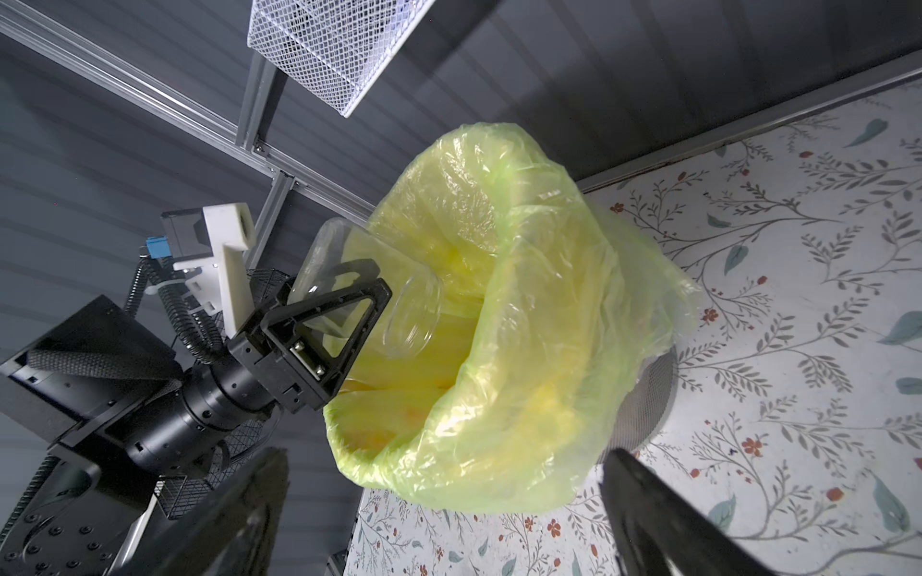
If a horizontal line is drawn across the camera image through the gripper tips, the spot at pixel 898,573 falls below it.
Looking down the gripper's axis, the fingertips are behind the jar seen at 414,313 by 6.3 inches.
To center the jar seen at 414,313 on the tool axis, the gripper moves 1.1 inches left and 1.9 inches down.
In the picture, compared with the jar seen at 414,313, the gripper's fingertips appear lower.
